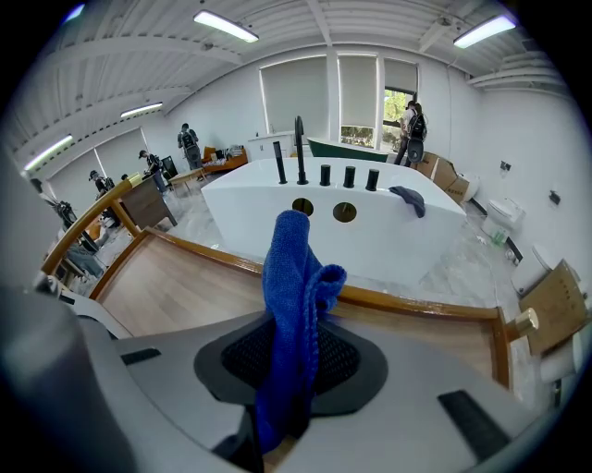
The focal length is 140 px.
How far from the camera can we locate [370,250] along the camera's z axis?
71.0 cm

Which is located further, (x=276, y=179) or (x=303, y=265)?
(x=276, y=179)

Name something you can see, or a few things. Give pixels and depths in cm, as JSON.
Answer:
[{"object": "blue cloth", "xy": [293, 277], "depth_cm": 9.5}]

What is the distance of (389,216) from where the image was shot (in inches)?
21.66

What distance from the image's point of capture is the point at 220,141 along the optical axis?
3164 mm

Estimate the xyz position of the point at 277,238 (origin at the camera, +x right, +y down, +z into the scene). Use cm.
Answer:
(-1.2, -0.5, 10.4)

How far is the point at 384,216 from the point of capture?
22.08 inches

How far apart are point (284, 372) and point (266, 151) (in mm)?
3548

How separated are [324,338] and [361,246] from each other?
2.389ft

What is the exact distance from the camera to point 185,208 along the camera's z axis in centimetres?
202.5

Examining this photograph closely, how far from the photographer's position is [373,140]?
2493 mm

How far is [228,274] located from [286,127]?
3.860 m

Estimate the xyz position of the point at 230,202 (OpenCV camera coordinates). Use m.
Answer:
(-0.379, -0.257, 0.792)

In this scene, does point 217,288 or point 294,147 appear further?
point 294,147

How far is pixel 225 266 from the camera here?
0.161 meters

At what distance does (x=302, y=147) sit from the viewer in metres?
0.516

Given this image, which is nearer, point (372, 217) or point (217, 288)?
point (217, 288)

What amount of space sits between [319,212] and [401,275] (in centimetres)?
65.8
